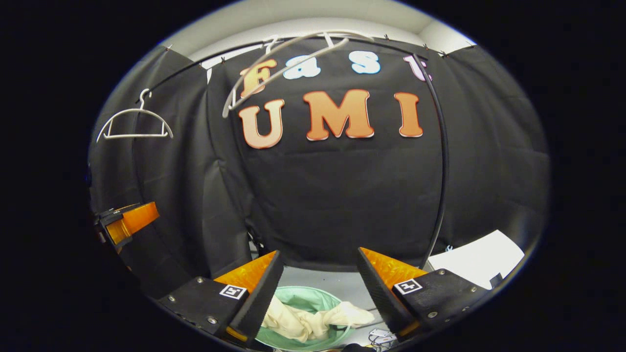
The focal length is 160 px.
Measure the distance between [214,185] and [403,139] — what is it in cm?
121.8

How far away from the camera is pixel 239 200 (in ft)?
3.325

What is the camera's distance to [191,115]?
719mm

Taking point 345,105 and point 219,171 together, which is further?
point 219,171

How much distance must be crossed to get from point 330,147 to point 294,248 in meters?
0.859

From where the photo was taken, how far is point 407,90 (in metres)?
0.699

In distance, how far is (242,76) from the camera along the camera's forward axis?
288mm

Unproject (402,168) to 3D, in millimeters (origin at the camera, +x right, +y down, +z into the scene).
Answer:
(525, -74, 826)

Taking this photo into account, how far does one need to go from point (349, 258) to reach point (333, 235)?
28.3 centimetres

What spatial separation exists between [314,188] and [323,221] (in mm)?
257

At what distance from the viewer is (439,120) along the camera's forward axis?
27.5 cm

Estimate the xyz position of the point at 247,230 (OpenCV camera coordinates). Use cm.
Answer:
(-48.0, 41.0, 100.4)

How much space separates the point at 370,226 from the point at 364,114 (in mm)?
790

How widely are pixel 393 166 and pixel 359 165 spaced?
0.211m

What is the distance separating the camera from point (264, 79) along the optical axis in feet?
2.591

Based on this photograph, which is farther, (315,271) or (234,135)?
(315,271)

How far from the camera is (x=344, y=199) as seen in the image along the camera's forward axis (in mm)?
923

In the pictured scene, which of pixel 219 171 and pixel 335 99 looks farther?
pixel 219 171

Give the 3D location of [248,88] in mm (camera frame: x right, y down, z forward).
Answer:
(-437, -694, 816)

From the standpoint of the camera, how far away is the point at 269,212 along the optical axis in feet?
3.362

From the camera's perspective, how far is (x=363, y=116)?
0.781 metres
